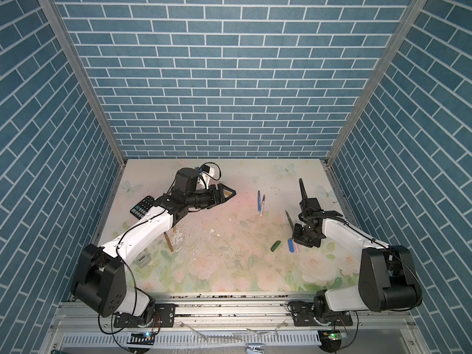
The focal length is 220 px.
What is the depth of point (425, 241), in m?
0.698
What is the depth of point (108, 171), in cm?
113.5
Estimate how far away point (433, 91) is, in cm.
67.2
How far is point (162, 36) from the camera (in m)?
0.790
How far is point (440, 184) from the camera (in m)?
0.651
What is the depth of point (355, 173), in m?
1.058
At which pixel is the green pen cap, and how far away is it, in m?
(275, 245), 0.913 m
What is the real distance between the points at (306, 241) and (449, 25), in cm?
77.5
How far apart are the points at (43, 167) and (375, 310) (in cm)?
97.1
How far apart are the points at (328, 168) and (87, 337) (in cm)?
134.8
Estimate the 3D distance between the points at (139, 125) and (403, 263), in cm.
110.7
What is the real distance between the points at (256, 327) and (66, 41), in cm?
120.3
